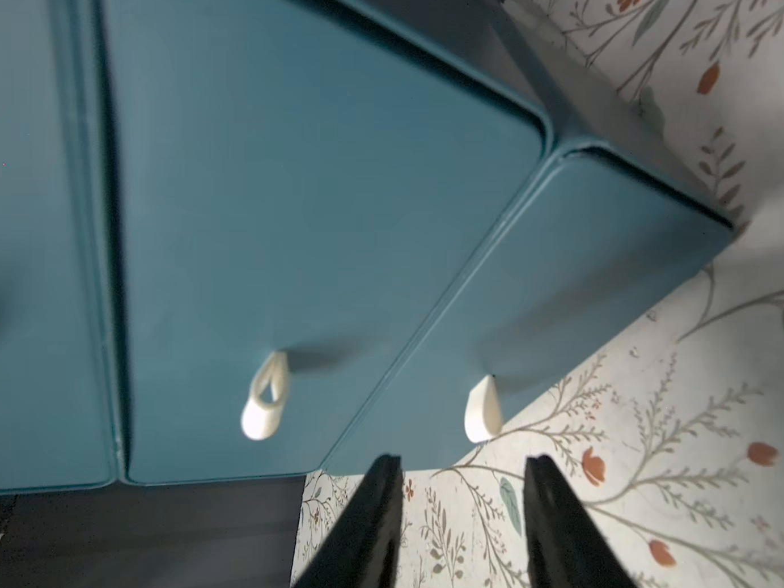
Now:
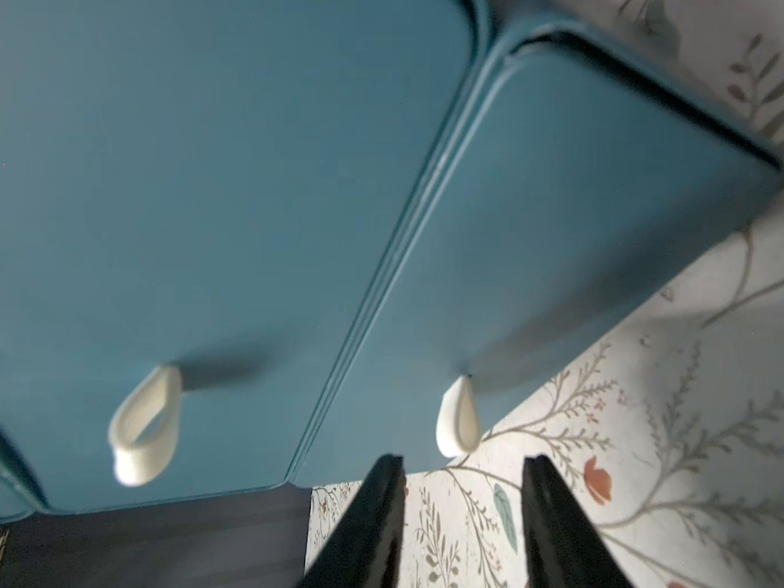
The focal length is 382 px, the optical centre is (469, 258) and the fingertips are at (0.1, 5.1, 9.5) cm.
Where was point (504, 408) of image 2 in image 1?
[514, 409]
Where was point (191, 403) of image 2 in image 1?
[294, 382]
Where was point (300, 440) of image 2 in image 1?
[346, 427]
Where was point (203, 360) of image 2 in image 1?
[310, 350]
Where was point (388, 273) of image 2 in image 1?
[451, 294]
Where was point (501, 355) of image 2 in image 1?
[522, 360]
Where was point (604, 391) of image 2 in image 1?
[600, 393]
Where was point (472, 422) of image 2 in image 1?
[496, 412]
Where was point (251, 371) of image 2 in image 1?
[336, 360]
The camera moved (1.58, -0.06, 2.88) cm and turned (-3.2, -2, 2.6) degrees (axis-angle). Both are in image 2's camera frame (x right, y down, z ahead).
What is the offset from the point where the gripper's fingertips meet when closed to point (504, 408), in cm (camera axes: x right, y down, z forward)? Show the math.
Match in image 1: (514, 409)
Lens distortion: small
With the camera's turn undone = (514, 409) rotated by (3.2, 2, -2.6) degrees = (533, 383)
Disparity in x = 533 - 504 = 29 px
Pixels from centre = 533 - 469 = 64 px
Depth = (focal length · move right - pixels from centre · move ahead) / disparity = (382 · 1.58 - 64 · 2.88) / 29 = (603.56 - 184.32) / 29 = 419.24 / 29 = 14.5 cm
Right of the camera ≈ 1.3 cm
Down from the camera ≈ 5.3 cm
From the fingertips = (right, down, depth) - fingertips = (1.3, 5.3, 14.5) - (0.1, 5.1, 9.5) = (1.2, 0.2, 5.0) cm
If I closed now, would that point be between the fingertips? no
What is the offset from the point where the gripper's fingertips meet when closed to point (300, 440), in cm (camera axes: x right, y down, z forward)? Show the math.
Match in image 1: (346, 427)
Lens distortion: small
With the camera's turn undone = (346, 427) rotated by (3.2, 2, -2.6) degrees = (370, 405)
Disparity in x = 370 - 300 = 70 px
Pixels from centre = 370 - 469 = -99 px
Depth = (focal length · move right - pixels from centre · move ahead) / disparity = (382 · 1.58 - (-99) · 2.88) / 70 = (603.56 - (-285.12)) / 70 = 888.68 / 70 = 12.7 cm
Right of the camera ≈ -5.6 cm
Down from the camera ≈ 5.7 cm
From the fingertips = (right, down, depth) - fingertips = (-5.6, 5.7, 12.7) - (0.1, 5.1, 9.5) = (-5.7, 0.6, 3.2) cm
If I closed now, would that point be between the fingertips? no
